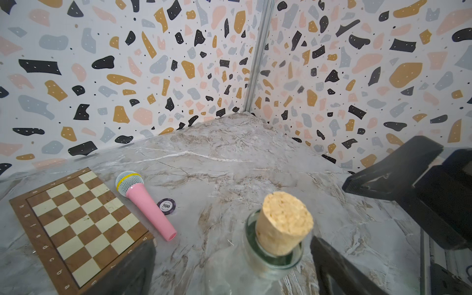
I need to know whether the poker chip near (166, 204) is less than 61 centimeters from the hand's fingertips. Yes.
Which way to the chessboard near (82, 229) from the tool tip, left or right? Left.
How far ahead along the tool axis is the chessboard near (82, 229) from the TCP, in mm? 130 millimeters.
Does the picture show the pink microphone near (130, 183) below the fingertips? No.
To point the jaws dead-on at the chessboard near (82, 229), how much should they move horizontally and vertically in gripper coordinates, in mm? 252 millimeters left / 143 millimeters down.
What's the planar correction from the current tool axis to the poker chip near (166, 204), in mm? 148 millimeters left / 172 millimeters down.
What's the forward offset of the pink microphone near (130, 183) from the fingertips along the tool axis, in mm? 215 millimeters.
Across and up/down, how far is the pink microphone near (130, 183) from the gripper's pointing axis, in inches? 8.3 inches left / 4.6 inches down.
